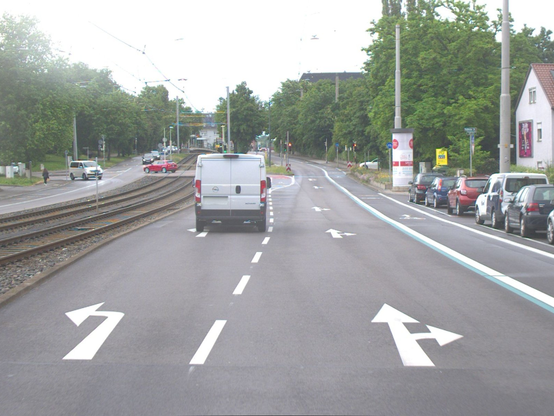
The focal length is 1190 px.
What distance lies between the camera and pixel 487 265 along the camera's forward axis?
71.3ft

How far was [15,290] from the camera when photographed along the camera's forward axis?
15522 mm

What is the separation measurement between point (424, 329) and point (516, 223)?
22873 mm

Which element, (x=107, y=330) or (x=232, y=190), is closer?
(x=107, y=330)

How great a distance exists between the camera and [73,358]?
10118mm

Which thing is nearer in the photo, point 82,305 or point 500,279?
point 82,305

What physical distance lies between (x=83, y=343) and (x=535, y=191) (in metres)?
22.4

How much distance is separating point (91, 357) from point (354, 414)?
10.3ft

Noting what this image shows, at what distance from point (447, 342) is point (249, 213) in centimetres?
2148

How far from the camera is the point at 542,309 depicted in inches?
576

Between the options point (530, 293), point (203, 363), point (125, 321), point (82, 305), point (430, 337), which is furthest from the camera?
point (530, 293)

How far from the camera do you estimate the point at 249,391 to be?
28.9 feet

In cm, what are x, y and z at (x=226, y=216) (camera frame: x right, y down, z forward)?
(-140, 24, 3268)

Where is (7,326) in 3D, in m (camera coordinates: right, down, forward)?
(-2.86, 1.25, 12.59)

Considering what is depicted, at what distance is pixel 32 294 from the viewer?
51.0 feet

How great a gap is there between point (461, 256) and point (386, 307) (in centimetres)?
969

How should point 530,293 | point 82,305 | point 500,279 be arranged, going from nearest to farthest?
point 82,305 < point 530,293 < point 500,279

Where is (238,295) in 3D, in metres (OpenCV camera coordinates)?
(-0.52, 1.16, 15.77)

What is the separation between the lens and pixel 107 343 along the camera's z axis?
1114 cm

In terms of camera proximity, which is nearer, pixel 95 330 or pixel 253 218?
pixel 95 330

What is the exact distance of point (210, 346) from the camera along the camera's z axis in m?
10.9

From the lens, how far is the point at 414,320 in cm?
1319

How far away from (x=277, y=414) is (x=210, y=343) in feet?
11.0
